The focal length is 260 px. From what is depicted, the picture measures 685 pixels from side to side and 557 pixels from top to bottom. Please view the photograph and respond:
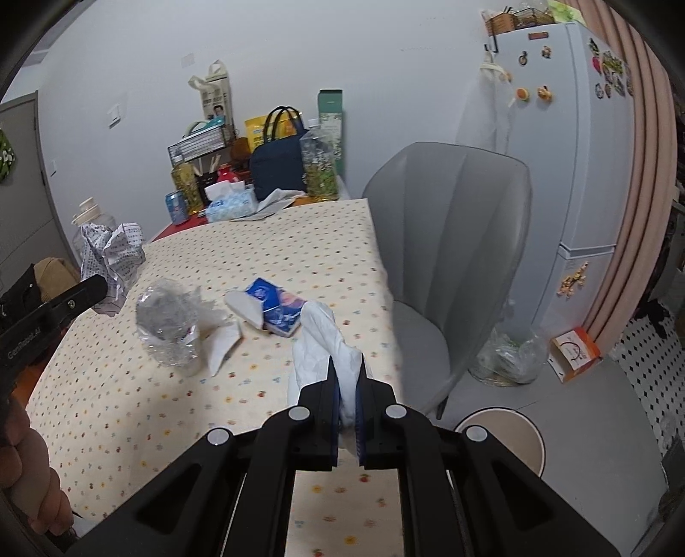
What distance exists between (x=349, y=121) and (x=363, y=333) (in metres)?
0.954

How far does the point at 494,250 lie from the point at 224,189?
67.9 cm

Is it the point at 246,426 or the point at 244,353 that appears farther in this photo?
the point at 244,353

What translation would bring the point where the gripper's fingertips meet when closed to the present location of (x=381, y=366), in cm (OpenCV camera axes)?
(3.8, 3.5, 12.5)

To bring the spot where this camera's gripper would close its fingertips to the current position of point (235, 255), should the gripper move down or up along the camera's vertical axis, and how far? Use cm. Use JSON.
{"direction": "up", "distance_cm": 11.2}

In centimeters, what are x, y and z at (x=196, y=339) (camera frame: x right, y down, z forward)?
(-15.0, 4.7, 24.0)

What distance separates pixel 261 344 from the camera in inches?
11.46

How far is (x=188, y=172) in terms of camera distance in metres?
0.755

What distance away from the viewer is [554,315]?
84.9 centimetres

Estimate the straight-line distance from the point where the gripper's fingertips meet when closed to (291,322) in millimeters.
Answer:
172

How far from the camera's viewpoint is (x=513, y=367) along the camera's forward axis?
830 millimetres

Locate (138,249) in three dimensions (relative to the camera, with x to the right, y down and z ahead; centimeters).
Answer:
(-15.4, -3.4, 15.4)

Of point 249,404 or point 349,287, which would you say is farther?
point 349,287

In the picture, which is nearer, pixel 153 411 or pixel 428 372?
pixel 153 411

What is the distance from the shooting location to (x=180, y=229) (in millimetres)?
718

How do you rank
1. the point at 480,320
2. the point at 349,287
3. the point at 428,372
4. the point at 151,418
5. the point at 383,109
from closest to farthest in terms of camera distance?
the point at 151,418 < the point at 349,287 < the point at 480,320 < the point at 428,372 < the point at 383,109

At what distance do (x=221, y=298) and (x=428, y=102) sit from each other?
1082 mm

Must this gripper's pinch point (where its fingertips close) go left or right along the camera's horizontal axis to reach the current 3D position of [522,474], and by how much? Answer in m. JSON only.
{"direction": "right", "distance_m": 0.047}

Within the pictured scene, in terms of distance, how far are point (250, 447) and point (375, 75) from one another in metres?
1.171

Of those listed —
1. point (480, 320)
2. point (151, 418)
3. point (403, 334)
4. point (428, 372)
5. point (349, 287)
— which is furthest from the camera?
point (403, 334)

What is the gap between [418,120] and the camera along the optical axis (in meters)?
0.896

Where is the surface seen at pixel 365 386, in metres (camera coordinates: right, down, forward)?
(0.009, 0.036, 0.097)

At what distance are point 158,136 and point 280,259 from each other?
1.029 meters

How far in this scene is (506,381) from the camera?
905 millimetres

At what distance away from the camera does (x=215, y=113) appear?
762 mm

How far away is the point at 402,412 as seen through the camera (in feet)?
0.257

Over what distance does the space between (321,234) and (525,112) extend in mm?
952
